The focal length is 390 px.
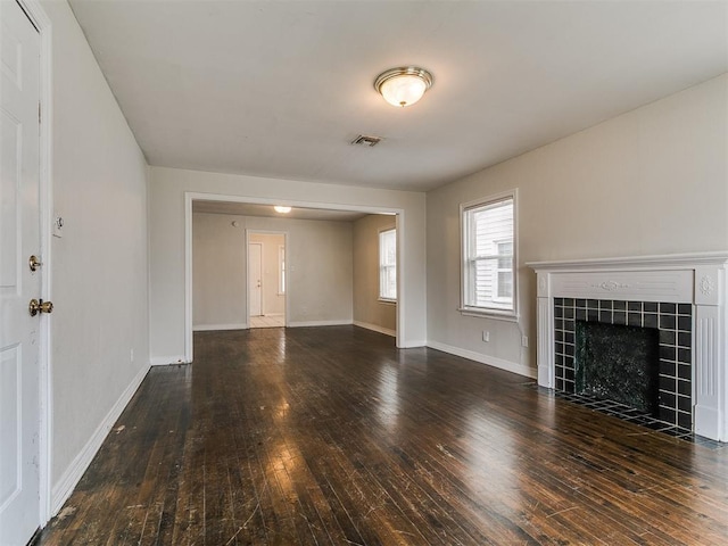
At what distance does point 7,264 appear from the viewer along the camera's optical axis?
1.45m

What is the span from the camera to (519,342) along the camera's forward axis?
448 centimetres

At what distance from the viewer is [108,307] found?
2.85 m

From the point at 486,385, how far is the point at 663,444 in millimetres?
1611

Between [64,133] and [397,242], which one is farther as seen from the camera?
[397,242]

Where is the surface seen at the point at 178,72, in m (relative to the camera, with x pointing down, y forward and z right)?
(-1.38, 2.68, -1.28)

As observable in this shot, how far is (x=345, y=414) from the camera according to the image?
316cm

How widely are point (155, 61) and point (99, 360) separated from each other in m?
2.01

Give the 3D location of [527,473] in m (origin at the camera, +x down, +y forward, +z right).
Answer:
(1.13, 2.19, 0.92)

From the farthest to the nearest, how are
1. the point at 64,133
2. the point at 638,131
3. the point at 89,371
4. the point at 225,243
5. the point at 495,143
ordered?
1. the point at 225,243
2. the point at 495,143
3. the point at 638,131
4. the point at 89,371
5. the point at 64,133

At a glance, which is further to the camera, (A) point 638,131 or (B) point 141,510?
(A) point 638,131

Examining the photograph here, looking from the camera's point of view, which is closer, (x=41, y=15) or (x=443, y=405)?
(x=41, y=15)

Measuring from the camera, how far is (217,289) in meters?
8.30

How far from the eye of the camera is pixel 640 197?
3.23 metres

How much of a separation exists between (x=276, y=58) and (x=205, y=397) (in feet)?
9.55

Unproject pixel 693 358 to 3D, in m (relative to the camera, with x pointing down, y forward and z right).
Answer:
(0.61, 2.78, 2.35)

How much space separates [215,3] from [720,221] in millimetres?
3505

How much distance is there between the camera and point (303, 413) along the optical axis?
3.18m

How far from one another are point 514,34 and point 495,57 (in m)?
0.23

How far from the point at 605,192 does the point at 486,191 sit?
5.33ft

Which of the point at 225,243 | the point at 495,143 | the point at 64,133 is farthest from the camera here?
the point at 225,243

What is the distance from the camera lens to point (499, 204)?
483cm

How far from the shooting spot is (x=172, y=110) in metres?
3.29
